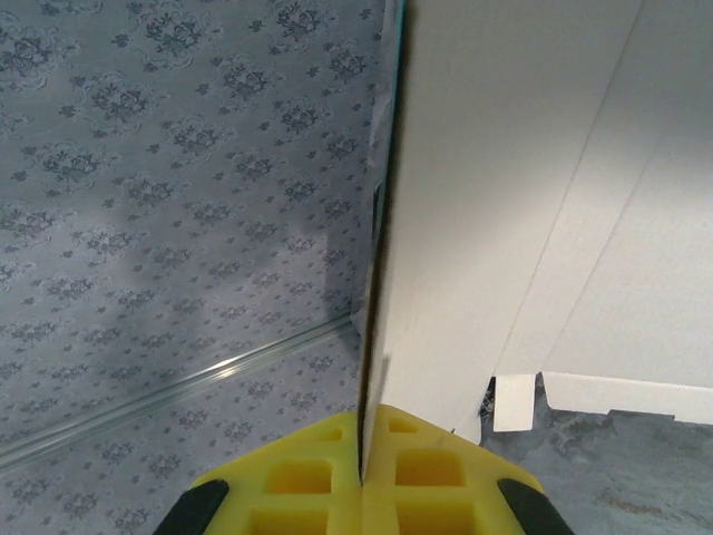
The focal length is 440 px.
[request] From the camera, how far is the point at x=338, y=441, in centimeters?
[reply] 7.6 cm
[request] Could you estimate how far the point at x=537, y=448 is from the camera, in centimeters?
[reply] 49.7 cm
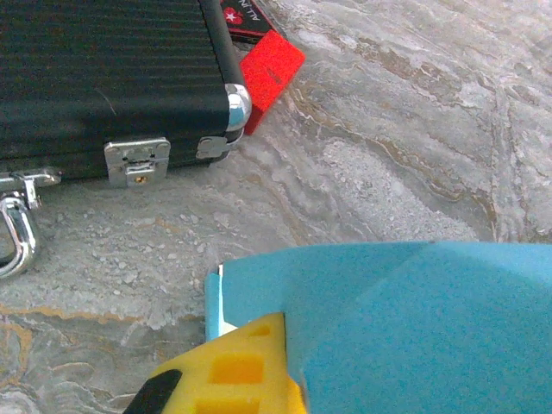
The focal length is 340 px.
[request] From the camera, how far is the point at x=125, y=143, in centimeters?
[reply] 13.8 cm
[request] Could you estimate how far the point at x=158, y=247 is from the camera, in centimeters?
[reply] 17.9 cm
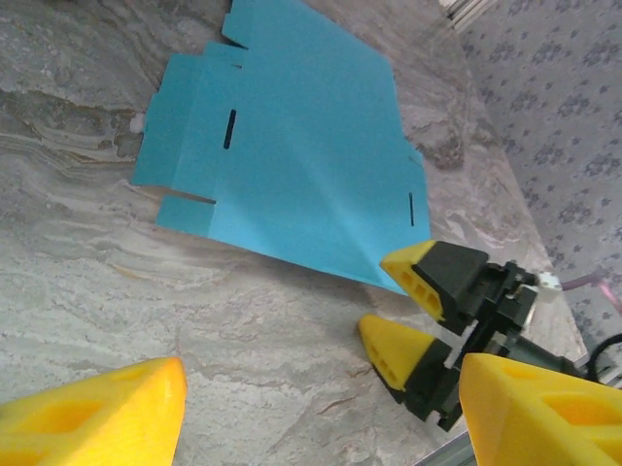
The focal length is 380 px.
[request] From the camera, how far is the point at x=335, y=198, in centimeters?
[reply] 32.8 cm
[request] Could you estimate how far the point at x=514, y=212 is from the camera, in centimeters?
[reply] 58.4 cm
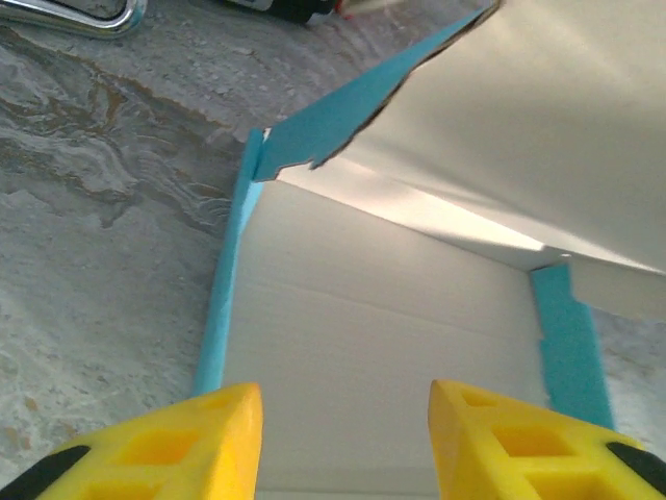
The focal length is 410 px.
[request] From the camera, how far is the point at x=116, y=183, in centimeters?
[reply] 15.7 cm
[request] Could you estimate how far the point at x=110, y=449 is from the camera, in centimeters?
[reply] 6.3 cm
